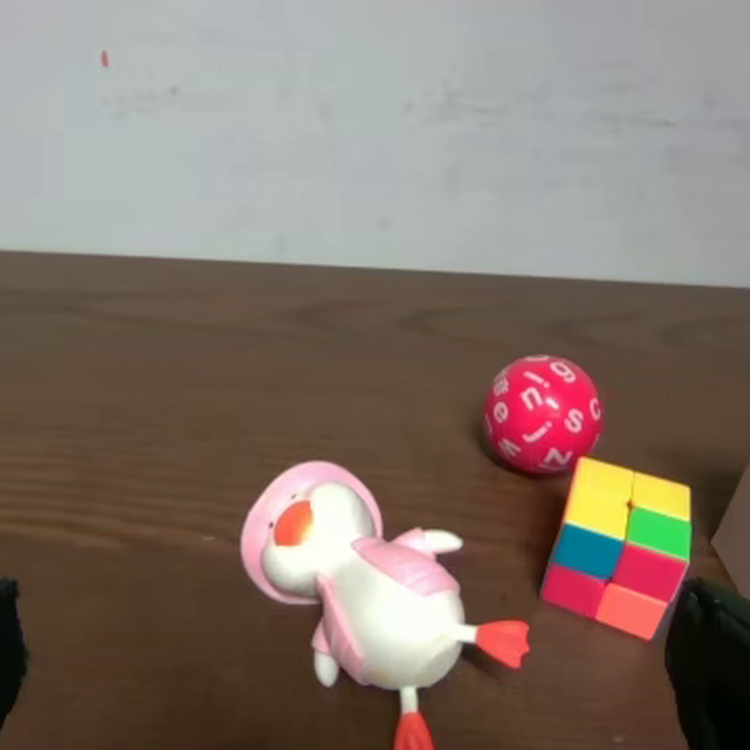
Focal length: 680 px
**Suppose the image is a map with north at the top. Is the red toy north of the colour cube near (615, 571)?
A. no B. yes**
B

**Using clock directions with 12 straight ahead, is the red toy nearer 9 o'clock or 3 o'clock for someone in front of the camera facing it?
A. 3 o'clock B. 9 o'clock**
B

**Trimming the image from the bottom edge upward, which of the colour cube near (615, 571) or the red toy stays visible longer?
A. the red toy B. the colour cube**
A

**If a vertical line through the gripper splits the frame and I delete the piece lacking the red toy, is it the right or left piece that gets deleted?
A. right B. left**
B

